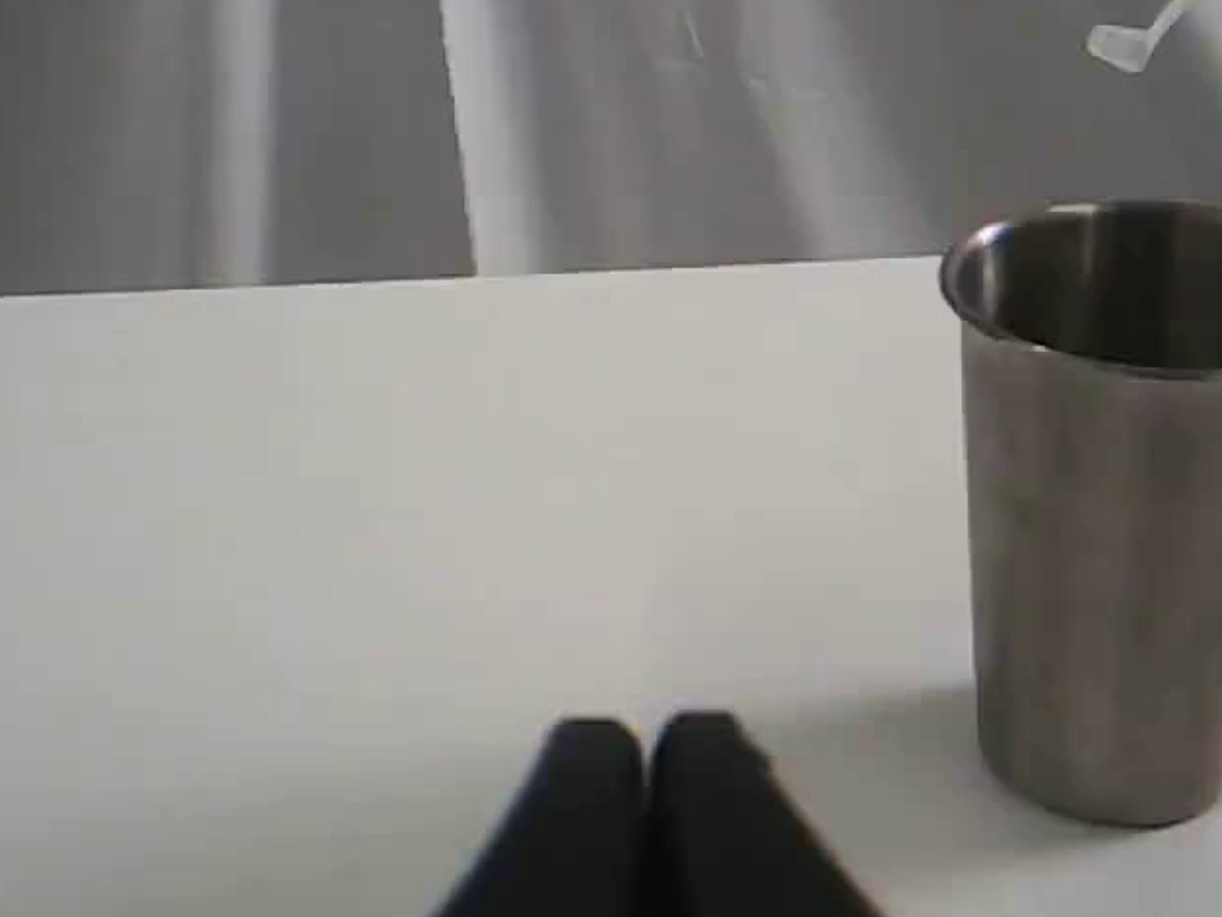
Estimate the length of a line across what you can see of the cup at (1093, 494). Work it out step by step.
Real span ≈ 13.1 cm
Endpoints: (997, 777), (1193, 205)
Span in the image = √((1193 − 997)² + (777 − 205)²) = 605 px
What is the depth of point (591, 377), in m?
0.56
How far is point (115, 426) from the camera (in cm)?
54.6
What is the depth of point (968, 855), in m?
0.37
